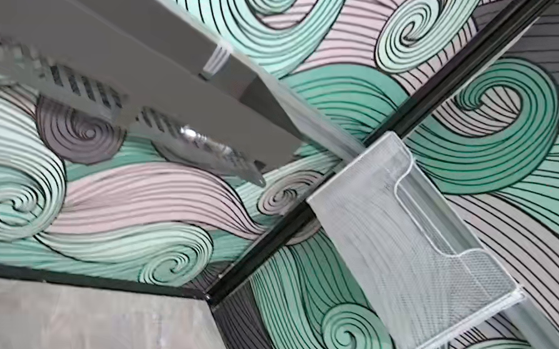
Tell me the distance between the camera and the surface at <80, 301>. 23.0 in
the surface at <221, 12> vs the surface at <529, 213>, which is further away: the surface at <529, 213>
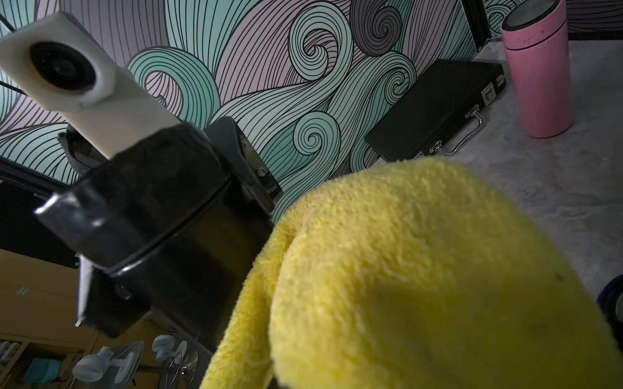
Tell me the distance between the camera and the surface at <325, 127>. 26.4 in
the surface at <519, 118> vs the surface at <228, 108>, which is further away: the surface at <228, 108>
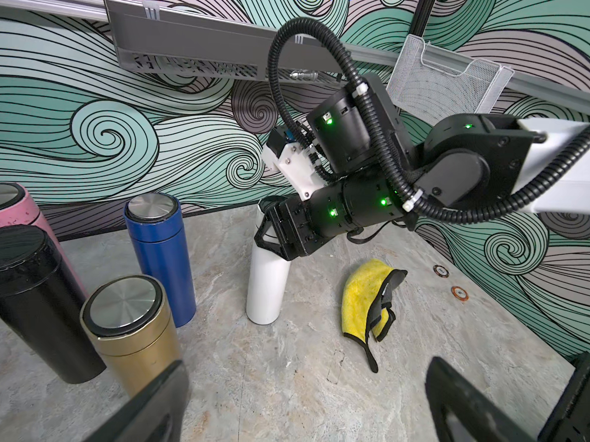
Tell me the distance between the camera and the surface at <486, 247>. 26.1 in
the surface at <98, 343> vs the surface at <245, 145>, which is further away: the surface at <245, 145>
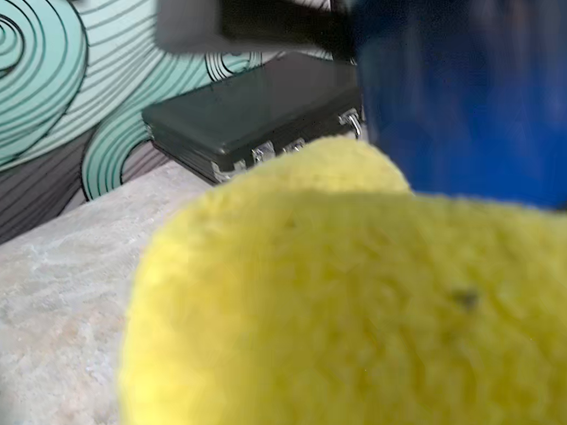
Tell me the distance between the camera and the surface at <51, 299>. 14.5 in
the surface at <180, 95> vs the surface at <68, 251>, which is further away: the surface at <180, 95>
